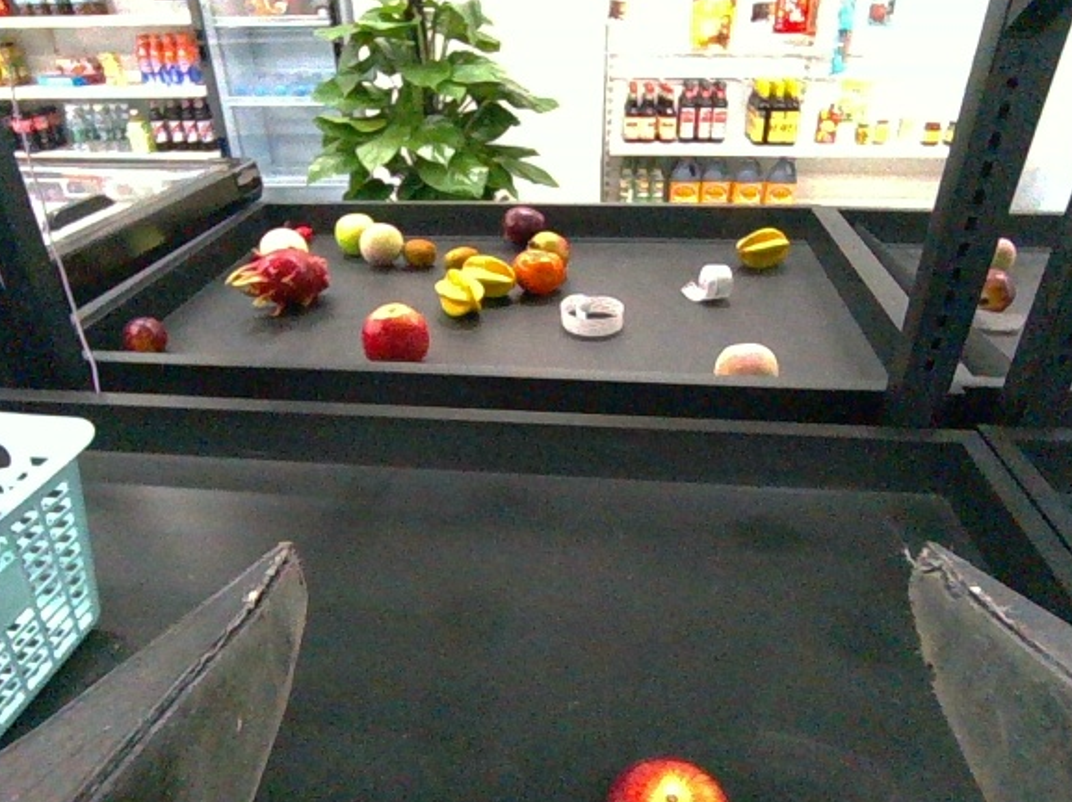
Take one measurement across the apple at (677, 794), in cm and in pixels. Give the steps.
True size ≈ 7.1 cm
Opposite edges: (608, 794), (725, 794)
Size in the image = 725 − 608 = 117 px
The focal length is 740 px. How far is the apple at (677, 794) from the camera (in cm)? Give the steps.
Distance = focal length × true size ÷ size in the image = 740 × 7.1 ÷ 117 = 44.9 cm
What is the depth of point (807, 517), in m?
0.749
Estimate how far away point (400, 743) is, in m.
0.548
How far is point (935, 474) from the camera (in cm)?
76.8
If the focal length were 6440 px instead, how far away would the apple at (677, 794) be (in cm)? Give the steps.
Distance = focal length × true size ÷ size in the image = 6440 × 7.1 ÷ 117 = 390.8 cm
